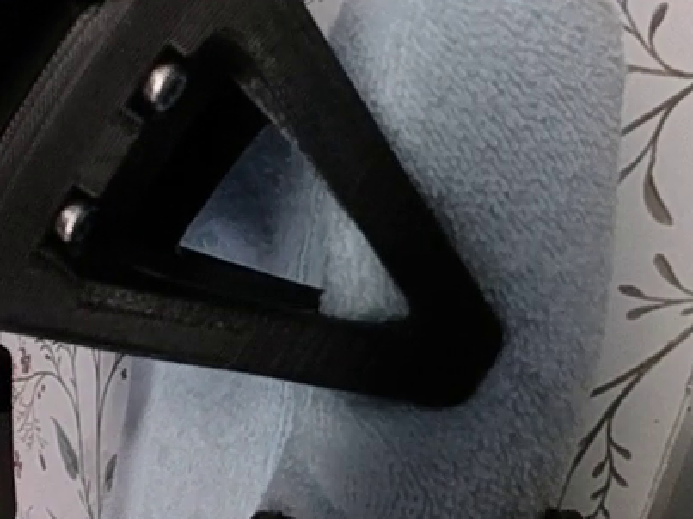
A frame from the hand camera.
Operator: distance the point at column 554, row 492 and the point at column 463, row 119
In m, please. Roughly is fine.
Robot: roughly 0.08 m
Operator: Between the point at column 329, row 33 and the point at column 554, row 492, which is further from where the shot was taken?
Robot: the point at column 329, row 33
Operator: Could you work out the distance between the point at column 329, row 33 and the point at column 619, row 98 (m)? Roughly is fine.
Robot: roughly 0.08 m
